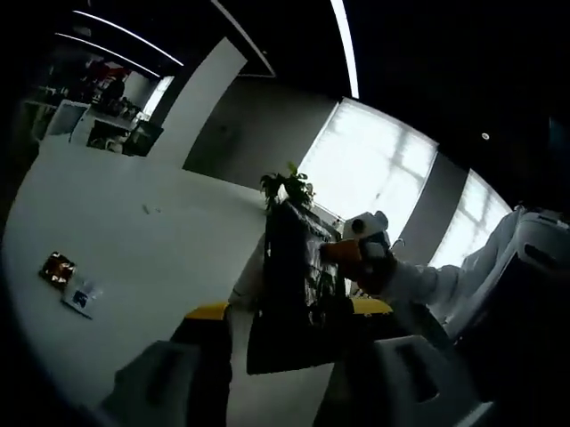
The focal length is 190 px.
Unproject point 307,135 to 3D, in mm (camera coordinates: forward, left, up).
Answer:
(2722, -299, 1206)

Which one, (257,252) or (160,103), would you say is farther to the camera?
(160,103)

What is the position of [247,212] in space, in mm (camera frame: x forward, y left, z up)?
(970, 216, 8)

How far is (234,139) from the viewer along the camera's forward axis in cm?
309.8

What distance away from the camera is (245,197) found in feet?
4.327

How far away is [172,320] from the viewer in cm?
20.6

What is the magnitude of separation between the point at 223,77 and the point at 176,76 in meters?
0.835

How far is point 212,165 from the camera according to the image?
3212 millimetres

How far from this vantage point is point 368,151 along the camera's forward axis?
2.463 metres

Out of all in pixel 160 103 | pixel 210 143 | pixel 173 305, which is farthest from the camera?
pixel 210 143

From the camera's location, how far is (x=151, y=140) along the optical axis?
1516 mm

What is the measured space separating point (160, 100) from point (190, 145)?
1001mm

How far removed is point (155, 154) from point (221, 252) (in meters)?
2.629

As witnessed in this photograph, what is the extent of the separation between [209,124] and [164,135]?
138.2cm

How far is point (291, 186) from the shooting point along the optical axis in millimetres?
1185

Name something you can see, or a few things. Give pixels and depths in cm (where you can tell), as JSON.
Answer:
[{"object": "white table", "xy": [133, 222], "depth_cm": 33.7}, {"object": "potted plant", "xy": [288, 185]}]

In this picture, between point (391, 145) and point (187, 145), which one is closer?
point (391, 145)

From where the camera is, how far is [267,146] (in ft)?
9.539
